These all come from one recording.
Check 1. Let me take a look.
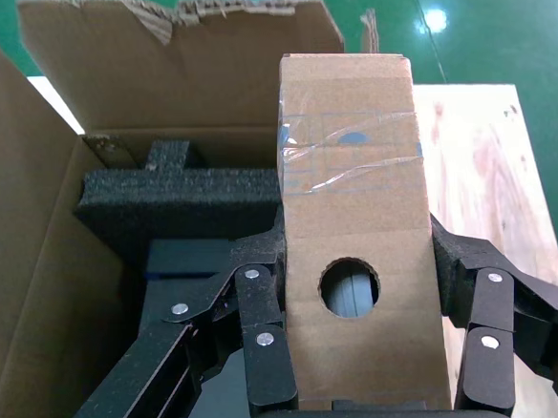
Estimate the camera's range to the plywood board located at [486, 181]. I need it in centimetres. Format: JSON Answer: {"result_cm": 120.5}
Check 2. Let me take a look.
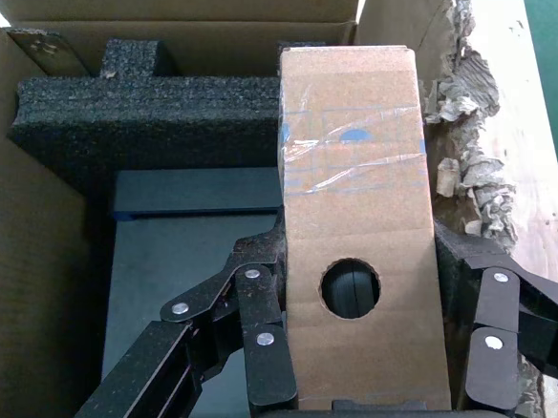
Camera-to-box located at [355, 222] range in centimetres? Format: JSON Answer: {"result_cm": 13.6}
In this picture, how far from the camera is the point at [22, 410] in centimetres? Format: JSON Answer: {"result_cm": 33.3}
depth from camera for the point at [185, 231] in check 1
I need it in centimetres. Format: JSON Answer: {"result_cm": 47.1}
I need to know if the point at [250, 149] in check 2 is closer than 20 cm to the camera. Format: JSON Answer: {"result": false}
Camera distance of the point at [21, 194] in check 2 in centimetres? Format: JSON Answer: {"result_cm": 34.8}
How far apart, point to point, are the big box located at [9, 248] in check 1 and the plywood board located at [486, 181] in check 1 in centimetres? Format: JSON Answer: {"result_cm": 120.2}
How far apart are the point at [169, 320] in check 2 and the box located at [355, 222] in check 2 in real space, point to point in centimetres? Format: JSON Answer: {"result_cm": 6.5}
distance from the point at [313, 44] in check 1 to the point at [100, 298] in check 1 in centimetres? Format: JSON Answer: {"result_cm": 34.6}
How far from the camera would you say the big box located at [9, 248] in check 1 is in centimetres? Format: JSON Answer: {"result_cm": 36.1}
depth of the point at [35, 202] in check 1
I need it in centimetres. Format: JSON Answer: {"result_cm": 39.1}
